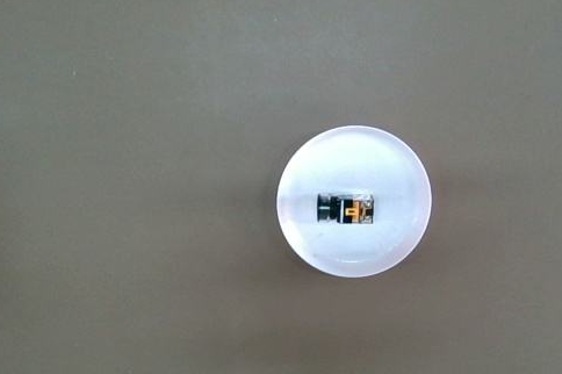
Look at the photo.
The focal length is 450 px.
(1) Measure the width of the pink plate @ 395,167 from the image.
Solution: 187 mm
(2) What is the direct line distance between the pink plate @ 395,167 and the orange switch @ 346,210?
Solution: 81 mm
